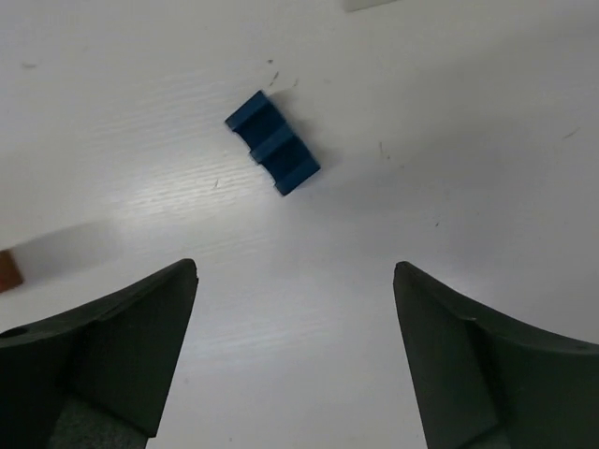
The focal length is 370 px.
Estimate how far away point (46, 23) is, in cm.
24.4
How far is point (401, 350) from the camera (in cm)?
27.5
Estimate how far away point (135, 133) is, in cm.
25.5
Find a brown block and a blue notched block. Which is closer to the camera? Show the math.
Brown block: pixel (11, 278), depth ≈ 27.4 cm
Blue notched block: pixel (275, 147), depth ≈ 22.5 cm
Comparison: 22.5 < 27.4
Answer: blue notched block
